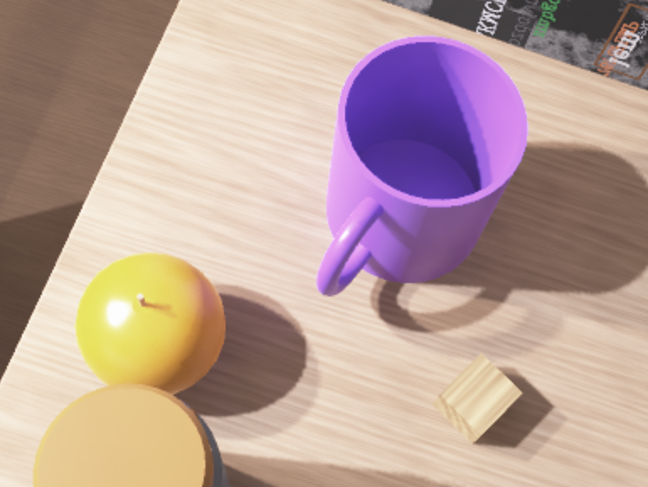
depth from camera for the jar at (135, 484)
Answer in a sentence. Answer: The camera's distance to the jar at (135, 484) comes out to 30.3 cm.
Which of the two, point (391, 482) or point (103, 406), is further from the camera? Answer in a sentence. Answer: Of point (391, 482) and point (103, 406), the one with the larger depth is point (391, 482).
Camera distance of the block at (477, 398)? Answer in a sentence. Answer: The estimated depth of the block at (477, 398) from the camera is 43.4 cm.
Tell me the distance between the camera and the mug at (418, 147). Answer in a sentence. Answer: The mug at (418, 147) is at a depth of 50.1 cm.
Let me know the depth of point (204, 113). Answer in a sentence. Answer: The distance between the lens and point (204, 113) is 50.6 cm.
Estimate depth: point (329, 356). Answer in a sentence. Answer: Along the camera's viewing axis, point (329, 356) is 46.0 cm out.
